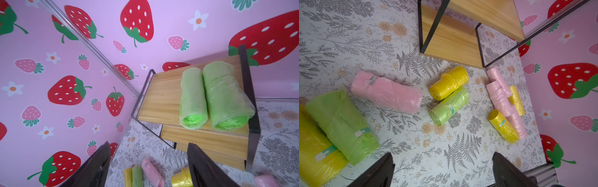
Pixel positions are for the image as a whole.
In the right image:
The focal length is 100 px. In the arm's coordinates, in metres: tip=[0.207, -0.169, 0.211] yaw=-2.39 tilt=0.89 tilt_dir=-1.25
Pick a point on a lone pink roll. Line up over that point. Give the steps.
Lone pink roll: pixel (386, 92)
Spot straight below the gripper: (408, 142)
Gap right in the picture: about -0.063 m
Gap up in the picture: about 0.098 m
Picture right, in the arm's axes = (cos(yaw), sin(yaw)) = (cos(-2.39), sin(-2.39)) = (-0.731, -0.683)
Picture up, in the arm's axes = (-sin(yaw), cos(yaw)) = (0.683, -0.731)
Move = gap right * picture right + gap up * picture up = -0.063 * (-0.731, -0.683) + 0.098 * (0.683, -0.731) = (0.113, -0.029) m
Goal = tip + move = (0.207, -0.169) + (0.113, -0.029) = (0.320, -0.198) m
Length of the move = sqrt(0.113^2 + (-0.029)^2) = 0.117 m
Already lined up (within 0.02 m)? 0.117 >= 0.02, so no
